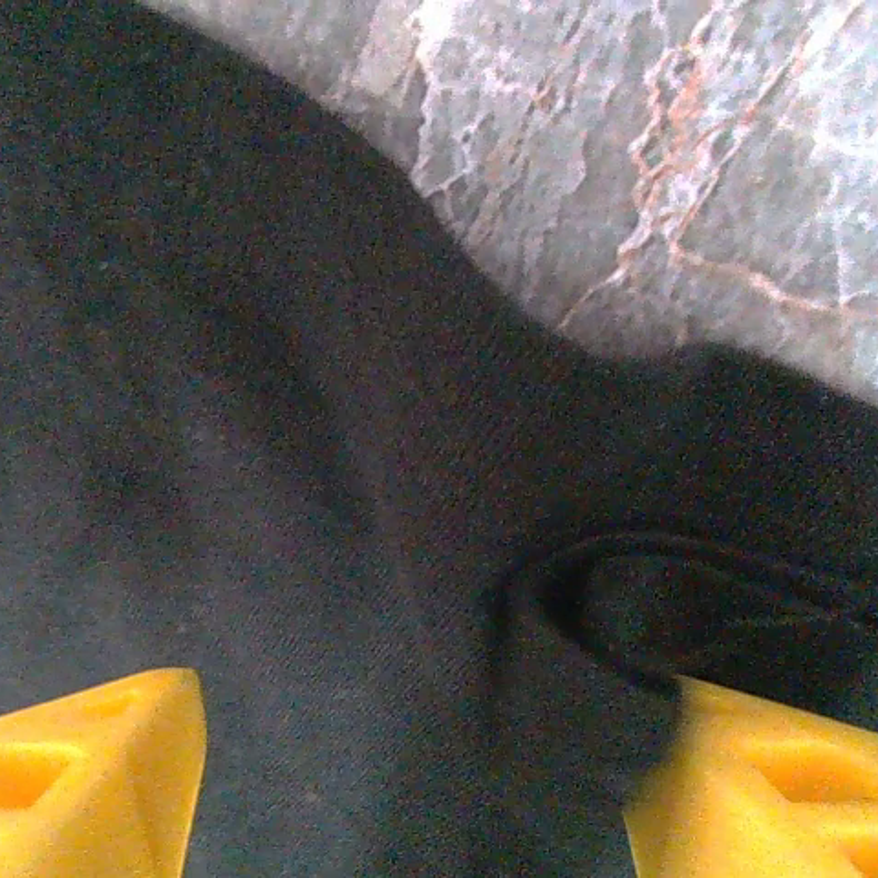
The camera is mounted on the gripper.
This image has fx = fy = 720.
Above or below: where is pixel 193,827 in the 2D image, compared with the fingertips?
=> below
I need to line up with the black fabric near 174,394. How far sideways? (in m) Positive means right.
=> -0.030
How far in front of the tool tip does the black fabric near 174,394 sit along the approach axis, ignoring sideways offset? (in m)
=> 0.016
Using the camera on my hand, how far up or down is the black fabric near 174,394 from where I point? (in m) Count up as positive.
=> +0.037
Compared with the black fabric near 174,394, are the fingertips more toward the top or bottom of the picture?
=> bottom
